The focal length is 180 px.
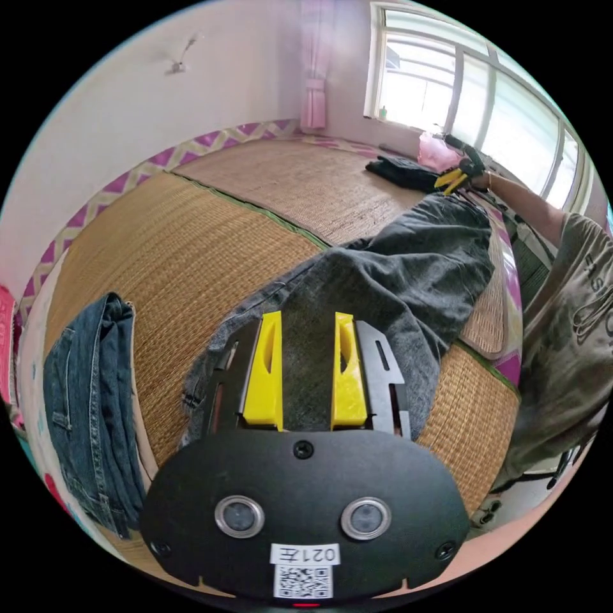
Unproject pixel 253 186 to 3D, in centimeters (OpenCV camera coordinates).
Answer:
(-24.1, -56.1, 67.0)

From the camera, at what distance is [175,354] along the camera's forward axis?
0.281 metres

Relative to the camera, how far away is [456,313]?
0.330 metres

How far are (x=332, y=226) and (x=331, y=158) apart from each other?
997 millimetres

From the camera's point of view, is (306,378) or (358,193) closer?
(306,378)

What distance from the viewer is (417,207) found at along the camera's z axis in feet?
1.839

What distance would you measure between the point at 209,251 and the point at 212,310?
0.641 ft

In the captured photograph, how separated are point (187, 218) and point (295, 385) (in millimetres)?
684

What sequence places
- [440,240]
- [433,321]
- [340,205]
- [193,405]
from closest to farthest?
[193,405], [433,321], [440,240], [340,205]

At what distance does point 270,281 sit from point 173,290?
0.242 metres

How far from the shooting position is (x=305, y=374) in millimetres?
274

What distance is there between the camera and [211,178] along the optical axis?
2.584 ft

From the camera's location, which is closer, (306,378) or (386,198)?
(306,378)

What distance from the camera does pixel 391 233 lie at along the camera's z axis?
0.416 meters

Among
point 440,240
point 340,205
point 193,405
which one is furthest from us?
point 340,205

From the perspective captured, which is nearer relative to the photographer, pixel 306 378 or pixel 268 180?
pixel 306 378

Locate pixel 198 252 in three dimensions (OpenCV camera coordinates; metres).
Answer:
(-0.296, -0.160, 0.419)

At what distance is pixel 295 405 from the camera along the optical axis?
9.85 inches

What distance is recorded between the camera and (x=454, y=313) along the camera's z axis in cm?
33.0

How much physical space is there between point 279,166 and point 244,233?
73.6cm

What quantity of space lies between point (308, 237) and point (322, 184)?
17.43 inches

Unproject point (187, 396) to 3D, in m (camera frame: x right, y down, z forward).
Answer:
(-0.203, 0.143, 0.244)

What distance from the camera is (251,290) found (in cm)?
35.7
